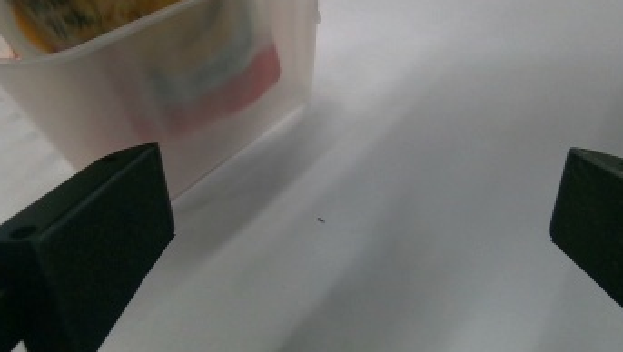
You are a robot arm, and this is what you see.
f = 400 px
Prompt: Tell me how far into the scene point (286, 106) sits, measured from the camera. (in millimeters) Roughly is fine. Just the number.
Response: 228

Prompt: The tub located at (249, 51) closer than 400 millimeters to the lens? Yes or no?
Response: yes

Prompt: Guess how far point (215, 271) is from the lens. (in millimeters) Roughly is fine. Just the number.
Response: 174

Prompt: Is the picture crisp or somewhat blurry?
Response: Somewhat blurry and grainy

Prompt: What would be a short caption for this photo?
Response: Gripper beside a plastic container

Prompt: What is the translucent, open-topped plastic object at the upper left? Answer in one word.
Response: Container

